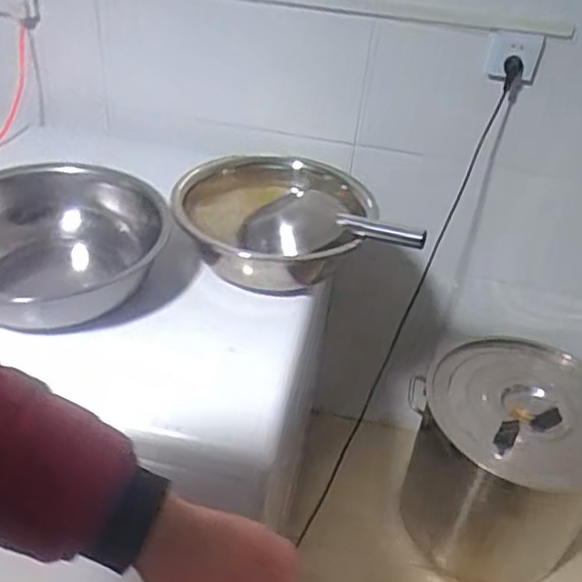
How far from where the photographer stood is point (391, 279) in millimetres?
1602

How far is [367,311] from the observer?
172.7 cm

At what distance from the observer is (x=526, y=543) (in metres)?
1.676

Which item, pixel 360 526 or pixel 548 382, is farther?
pixel 360 526

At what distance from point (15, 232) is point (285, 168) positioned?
0.493 metres

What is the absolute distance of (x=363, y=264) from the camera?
5.224ft

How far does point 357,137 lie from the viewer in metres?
1.496

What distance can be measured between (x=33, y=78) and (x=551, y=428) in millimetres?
1400

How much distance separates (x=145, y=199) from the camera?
109.8 cm

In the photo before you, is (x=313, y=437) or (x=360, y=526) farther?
(x=313, y=437)

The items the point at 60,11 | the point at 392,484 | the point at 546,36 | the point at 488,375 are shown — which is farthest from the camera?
the point at 392,484

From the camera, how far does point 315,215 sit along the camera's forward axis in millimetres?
1068

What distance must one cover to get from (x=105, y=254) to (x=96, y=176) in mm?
138

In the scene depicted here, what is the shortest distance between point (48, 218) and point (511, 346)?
1120 mm

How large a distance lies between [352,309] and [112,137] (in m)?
0.749

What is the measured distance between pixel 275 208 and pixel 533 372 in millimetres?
812

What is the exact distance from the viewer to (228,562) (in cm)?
49.9

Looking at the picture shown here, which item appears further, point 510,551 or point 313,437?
point 313,437

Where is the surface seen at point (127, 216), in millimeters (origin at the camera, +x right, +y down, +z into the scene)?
(-278, -126, 1098)

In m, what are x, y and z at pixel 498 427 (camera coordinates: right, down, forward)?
(0.466, 0.307, 1.465)

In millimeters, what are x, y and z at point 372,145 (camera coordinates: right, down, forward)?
(188, -339, 1530)

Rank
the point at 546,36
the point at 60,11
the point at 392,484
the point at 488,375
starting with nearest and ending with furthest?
the point at 546,36, the point at 60,11, the point at 488,375, the point at 392,484

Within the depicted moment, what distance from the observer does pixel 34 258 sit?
3.654ft
